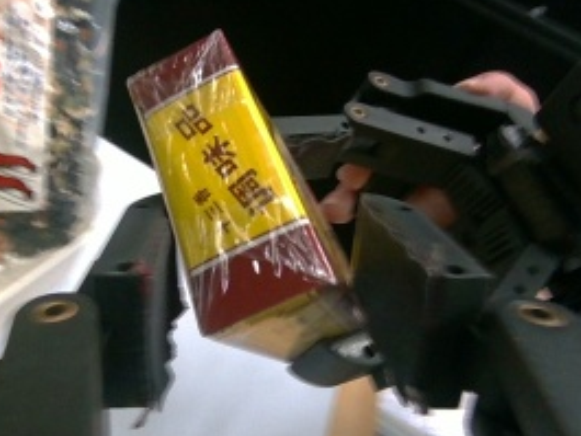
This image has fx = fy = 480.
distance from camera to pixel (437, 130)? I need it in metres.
0.175 metres
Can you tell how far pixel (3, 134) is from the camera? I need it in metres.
0.237 metres
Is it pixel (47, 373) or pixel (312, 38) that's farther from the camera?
Pixel (312, 38)
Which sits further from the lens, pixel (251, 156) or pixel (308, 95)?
Pixel (308, 95)
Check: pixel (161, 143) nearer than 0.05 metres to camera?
No
